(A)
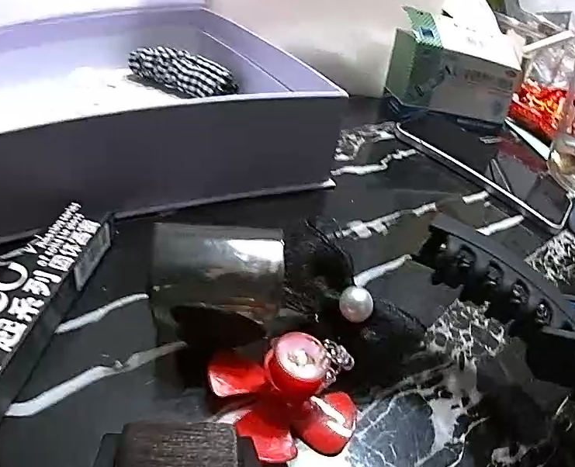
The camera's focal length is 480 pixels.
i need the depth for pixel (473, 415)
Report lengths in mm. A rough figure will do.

172 mm

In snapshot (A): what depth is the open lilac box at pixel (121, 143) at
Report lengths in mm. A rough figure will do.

204 mm

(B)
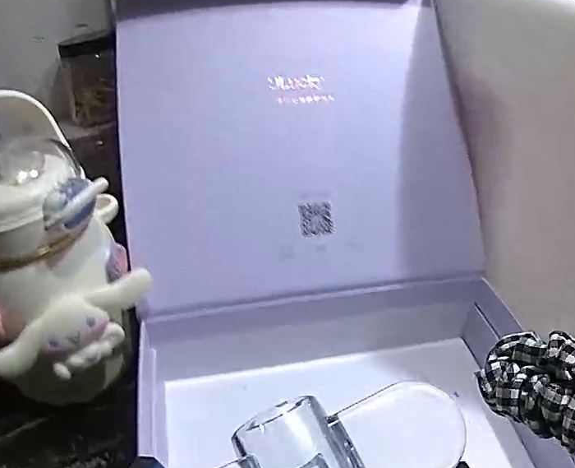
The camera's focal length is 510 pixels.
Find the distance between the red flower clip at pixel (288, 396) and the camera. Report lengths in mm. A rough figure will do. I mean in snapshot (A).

140 mm

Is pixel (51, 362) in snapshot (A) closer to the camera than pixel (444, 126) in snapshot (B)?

yes

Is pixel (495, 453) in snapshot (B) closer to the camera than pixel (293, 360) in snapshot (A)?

no

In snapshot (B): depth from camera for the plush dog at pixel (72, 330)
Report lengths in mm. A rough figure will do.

244 mm

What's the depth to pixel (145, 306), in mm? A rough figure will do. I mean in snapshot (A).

184 mm

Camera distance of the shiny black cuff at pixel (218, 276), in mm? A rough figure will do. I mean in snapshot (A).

147 mm

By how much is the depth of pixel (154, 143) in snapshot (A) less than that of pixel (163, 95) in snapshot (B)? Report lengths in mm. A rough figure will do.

90 mm

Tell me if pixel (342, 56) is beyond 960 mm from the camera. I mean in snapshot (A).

no

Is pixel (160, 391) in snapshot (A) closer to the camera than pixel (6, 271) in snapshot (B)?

yes

